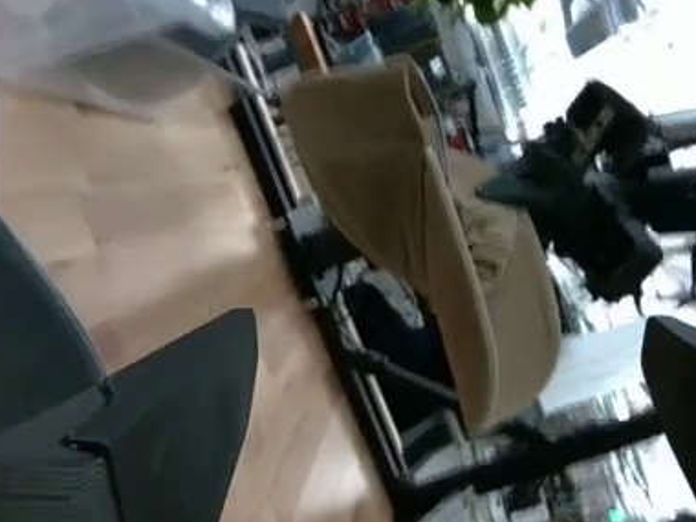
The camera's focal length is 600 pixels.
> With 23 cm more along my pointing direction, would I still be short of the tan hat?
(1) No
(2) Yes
1
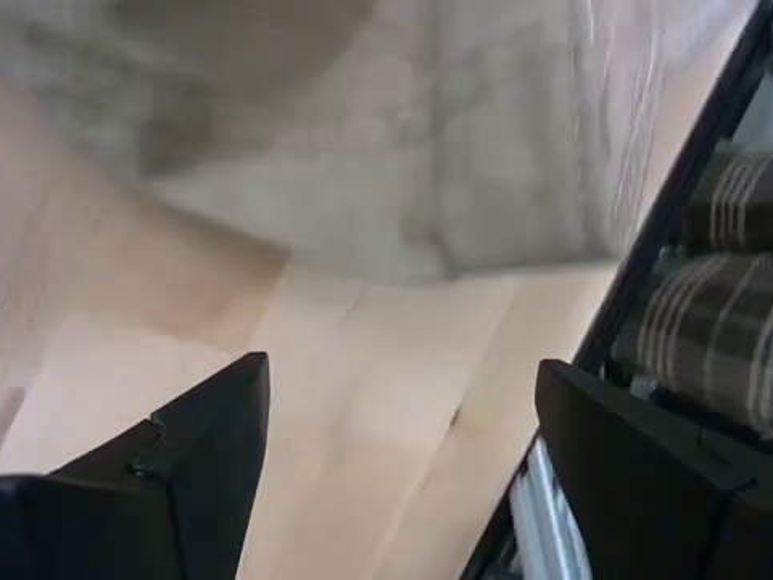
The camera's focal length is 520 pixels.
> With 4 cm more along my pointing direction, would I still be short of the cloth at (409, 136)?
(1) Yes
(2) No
1
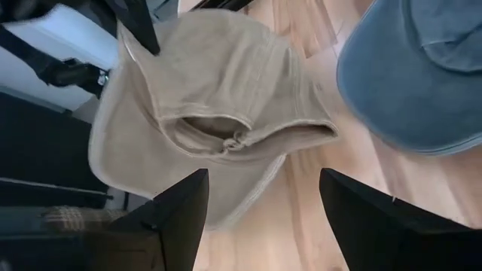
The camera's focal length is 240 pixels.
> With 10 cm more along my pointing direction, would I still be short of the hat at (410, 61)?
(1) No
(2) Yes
2
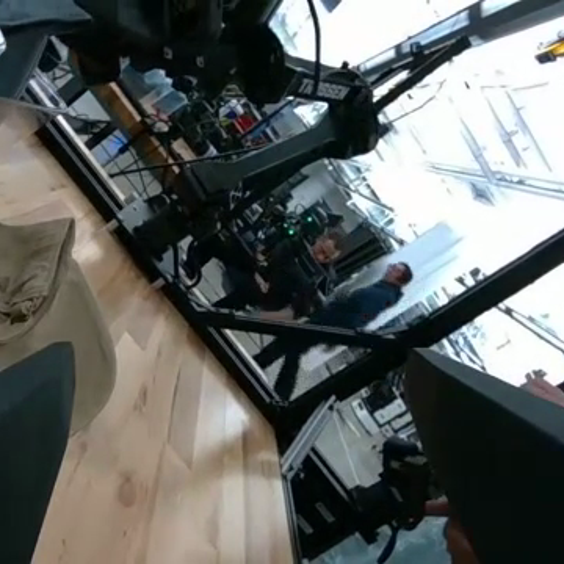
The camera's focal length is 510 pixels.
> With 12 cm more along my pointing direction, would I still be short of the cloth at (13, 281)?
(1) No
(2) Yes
2
